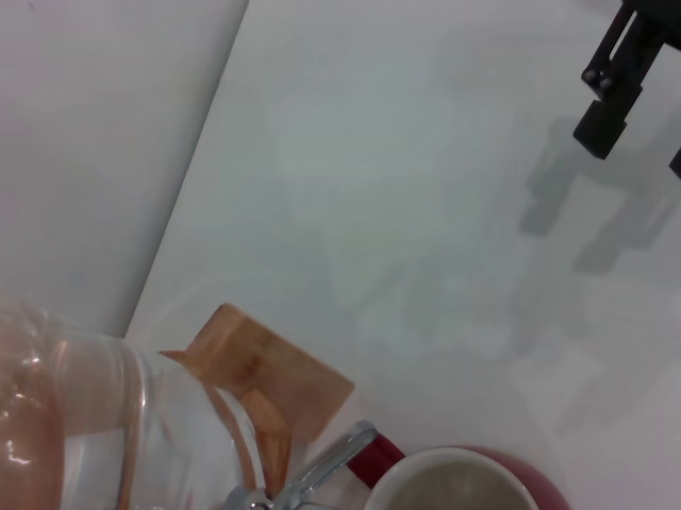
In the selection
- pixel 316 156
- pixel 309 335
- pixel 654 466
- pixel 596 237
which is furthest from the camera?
pixel 316 156

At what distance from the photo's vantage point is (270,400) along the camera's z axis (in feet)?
0.963

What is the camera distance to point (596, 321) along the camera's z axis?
33.7 cm

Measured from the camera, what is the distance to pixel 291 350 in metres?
0.298

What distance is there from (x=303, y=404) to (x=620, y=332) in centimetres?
16.5

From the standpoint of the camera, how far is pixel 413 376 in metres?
0.365

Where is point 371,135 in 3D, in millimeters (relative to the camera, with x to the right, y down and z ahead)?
(26, -84, 439)

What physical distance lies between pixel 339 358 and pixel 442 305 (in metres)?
0.069

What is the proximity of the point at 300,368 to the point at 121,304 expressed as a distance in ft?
0.689

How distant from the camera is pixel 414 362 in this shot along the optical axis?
0.367 m

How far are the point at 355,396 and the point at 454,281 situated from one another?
8.8cm

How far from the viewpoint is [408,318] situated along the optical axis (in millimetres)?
379

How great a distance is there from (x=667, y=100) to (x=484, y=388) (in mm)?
192

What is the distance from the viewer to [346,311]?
39.7 cm

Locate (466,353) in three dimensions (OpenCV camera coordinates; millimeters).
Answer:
(73, 52, 358)

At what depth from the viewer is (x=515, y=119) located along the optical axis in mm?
400

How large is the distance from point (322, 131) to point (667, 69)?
21.6cm

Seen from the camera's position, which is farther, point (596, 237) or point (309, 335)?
point (309, 335)

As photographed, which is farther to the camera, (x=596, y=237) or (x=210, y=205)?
(x=210, y=205)

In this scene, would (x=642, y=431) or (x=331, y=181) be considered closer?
(x=642, y=431)

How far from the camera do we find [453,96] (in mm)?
425

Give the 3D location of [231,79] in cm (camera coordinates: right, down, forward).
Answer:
(-8.0, -14.2, 51.3)

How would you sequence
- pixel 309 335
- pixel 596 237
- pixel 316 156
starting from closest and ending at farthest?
pixel 596 237 < pixel 309 335 < pixel 316 156
